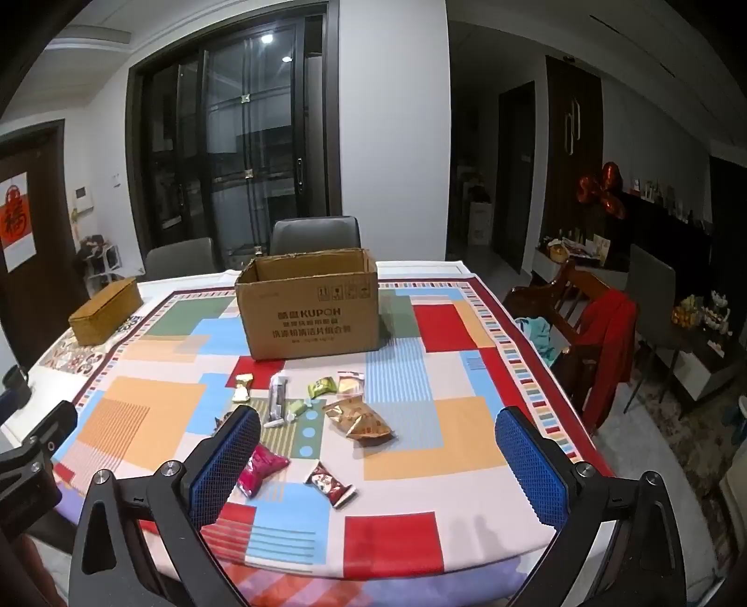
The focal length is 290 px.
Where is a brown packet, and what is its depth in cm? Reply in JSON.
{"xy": [351, 416], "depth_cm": 34.7}
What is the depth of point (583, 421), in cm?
63.2
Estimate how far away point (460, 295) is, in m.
0.716
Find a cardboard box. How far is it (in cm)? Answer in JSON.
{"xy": [302, 304], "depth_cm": 44.6}
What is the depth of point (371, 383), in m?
0.450
